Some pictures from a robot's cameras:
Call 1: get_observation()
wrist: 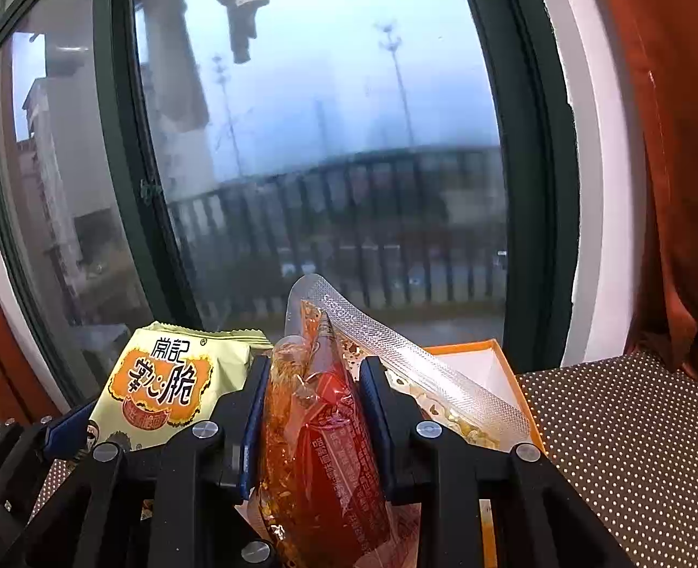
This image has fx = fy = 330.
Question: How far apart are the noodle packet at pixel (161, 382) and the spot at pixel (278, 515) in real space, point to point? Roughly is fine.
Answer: 3 inches.

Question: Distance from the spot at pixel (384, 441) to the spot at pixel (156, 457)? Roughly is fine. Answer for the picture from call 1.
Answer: 2 inches.

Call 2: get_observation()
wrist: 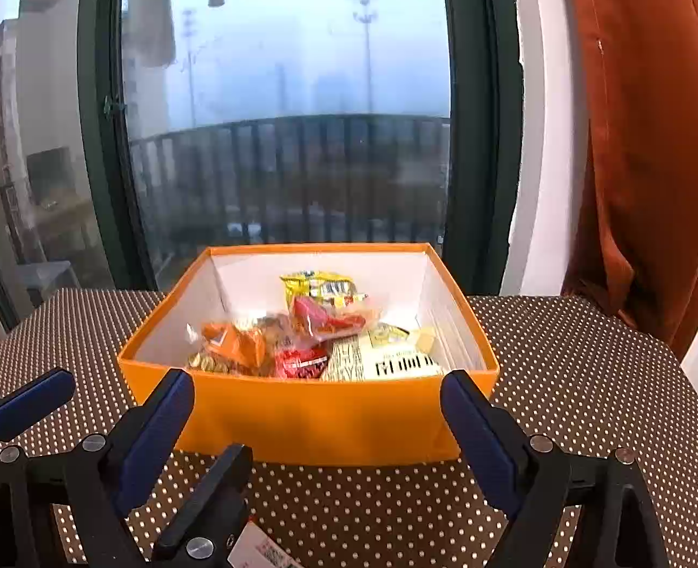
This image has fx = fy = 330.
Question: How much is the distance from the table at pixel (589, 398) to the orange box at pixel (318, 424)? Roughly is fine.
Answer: 13 inches.

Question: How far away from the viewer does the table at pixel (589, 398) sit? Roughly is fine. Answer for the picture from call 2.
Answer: 12 inches.

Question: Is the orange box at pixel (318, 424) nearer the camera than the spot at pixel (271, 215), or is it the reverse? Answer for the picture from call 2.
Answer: The orange box at pixel (318, 424).

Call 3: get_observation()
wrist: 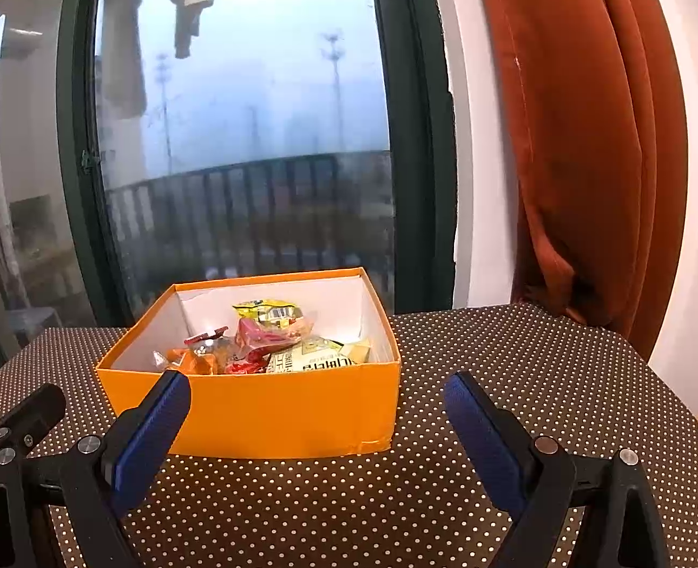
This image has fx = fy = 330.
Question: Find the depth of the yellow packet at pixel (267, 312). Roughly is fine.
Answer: 18 inches.

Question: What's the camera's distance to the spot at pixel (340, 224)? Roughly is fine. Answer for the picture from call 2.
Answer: 27 inches.

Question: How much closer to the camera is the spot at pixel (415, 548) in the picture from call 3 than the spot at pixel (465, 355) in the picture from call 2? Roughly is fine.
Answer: 3 inches.

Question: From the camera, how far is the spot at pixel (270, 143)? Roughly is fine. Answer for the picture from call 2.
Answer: 24 inches.

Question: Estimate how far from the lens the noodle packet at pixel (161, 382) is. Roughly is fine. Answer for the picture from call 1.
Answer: 5 inches.

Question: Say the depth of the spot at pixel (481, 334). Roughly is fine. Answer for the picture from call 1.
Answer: 26 inches.

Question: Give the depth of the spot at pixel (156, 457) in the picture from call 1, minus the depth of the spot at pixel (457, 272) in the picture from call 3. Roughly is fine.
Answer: -24 inches.

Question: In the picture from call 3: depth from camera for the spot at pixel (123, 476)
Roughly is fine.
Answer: 2 inches.

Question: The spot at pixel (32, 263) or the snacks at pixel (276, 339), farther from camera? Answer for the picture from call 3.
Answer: The spot at pixel (32, 263).

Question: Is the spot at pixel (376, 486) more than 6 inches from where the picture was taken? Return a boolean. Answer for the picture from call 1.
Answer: False

